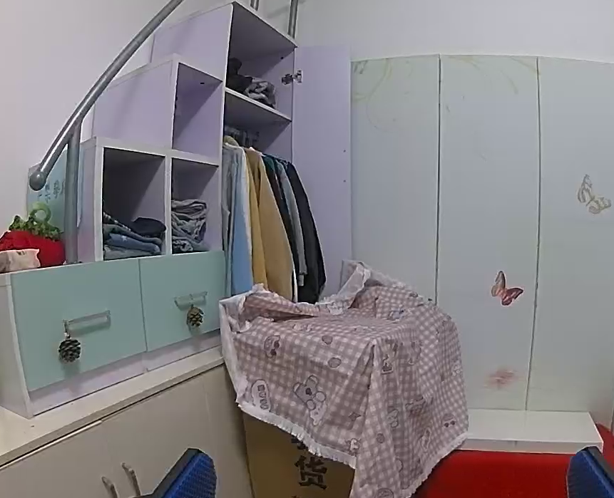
Which one is closer up, pixel (43, 267) or pixel (526, 268)?
Closer: pixel (43, 267)

What's the depth of pixel (176, 373) in this frame? I need it in metres. Roughly is fine.
About 1.1 m from the camera.

For the log: distance between pixel (264, 310) and pixel (522, 343)? I need it in metres. Roughly is fine.
Around 1.0 m, point to point.

How far is pixel (43, 267) from pixel (161, 130)? I need it in metres. Roughly is fine.
I'd say 0.6 m.

